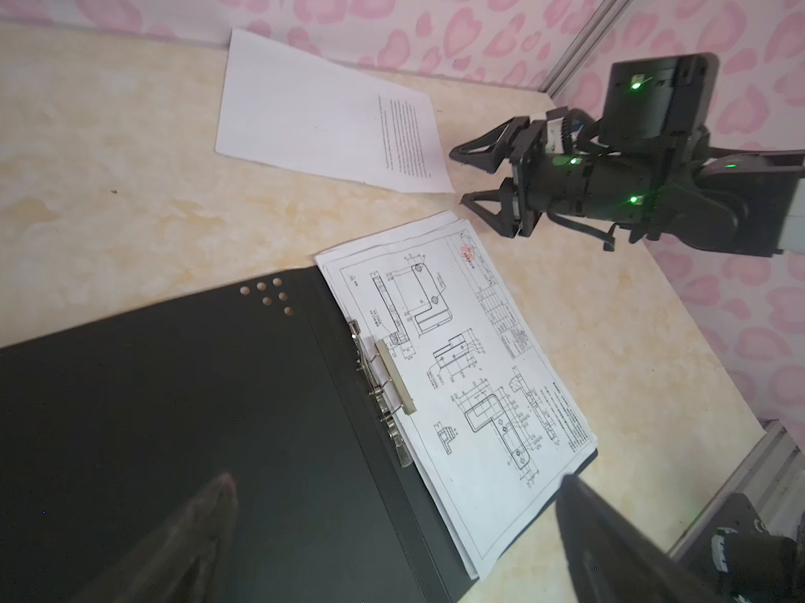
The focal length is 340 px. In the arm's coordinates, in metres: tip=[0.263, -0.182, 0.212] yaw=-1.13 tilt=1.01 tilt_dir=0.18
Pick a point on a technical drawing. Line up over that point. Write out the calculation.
Technical drawing: at (469, 361)
Where the gripper would land: (290, 496)
Offset right in the picture ≈ 0.173 m
Offset up in the picture ≈ 0.121 m
Picture right, in the arm's axes = (cos(yaw), sin(yaw)) = (cos(-1.13), sin(-1.13)) = (0.427, -0.904)
Picture up, in the arm's axes = (-sin(yaw), cos(yaw)) = (0.904, 0.427)
Move = offset right × picture right + offset up × picture up = 0.173 × (0.427, -0.904) + 0.121 × (0.904, 0.427) = (0.183, -0.105) m
New position = tip + move = (0.263, -0.182) + (0.183, -0.105) = (0.446, -0.287) m
Length of the move = √(0.183² + (-0.105)²) = 0.211 m
Already lined up (within 0.02 m)? 0.211 ≥ 0.02, so no
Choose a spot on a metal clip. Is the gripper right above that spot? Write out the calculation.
Metal clip: at (393, 376)
Where the gripper would land: (290, 496)
Offset right in the picture ≈ 0.076 m
Offset up in the picture ≈ 0.089 m
Picture right, in the arm's axes = (cos(yaw), sin(yaw)) = (cos(-1.13), sin(-1.13)) = (0.427, -0.904)
Picture up, in the arm's axes = (-sin(yaw), cos(yaw)) = (0.904, 0.427)
Move = offset right × picture right + offset up × picture up = 0.076 × (0.427, -0.904) + 0.089 × (0.904, 0.427) = (0.113, -0.031) m
New position = tip + move = (0.263, -0.182) + (0.113, -0.031) = (0.376, -0.213) m
Length of the move = √(0.113² + (-0.031)²) = 0.117 m
Lined up (within 0.02 m)? 0.117 ≥ 0.02, so no
